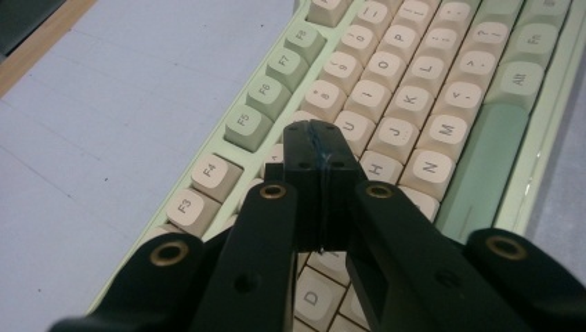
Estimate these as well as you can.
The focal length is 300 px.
<question>Along the viewing direction, how far away is the spot at (x=79, y=256) in cm? A rough figure will do. Number only.</question>
<answer>18</answer>
<question>Give the depth of the spot at (x=308, y=87) relative to the camera. Give it in cm. A rough figure will do. Number only.</question>
<answer>14</answer>
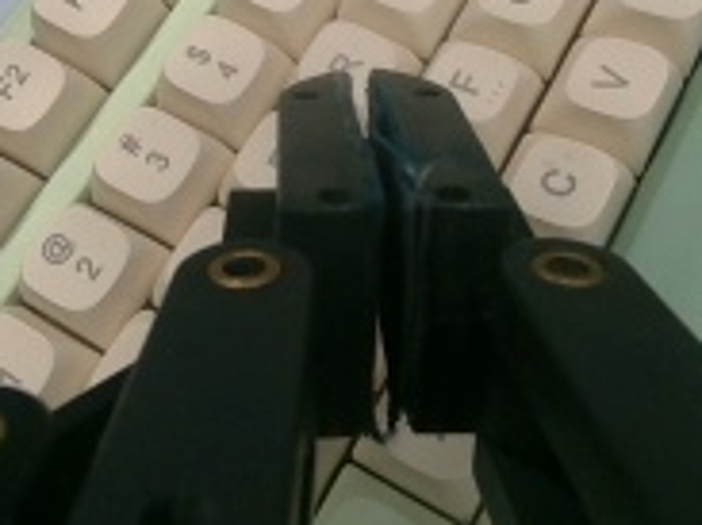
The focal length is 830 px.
<question>Along the viewing direction, how far away is the spot at (x=78, y=254) in cm? A rough figure will do. Number only.</question>
<answer>12</answer>
<question>Give the depth of the spot at (x=408, y=247) relative to the camera. Give it in cm. A rough figure will do. Number only.</question>
<answer>8</answer>
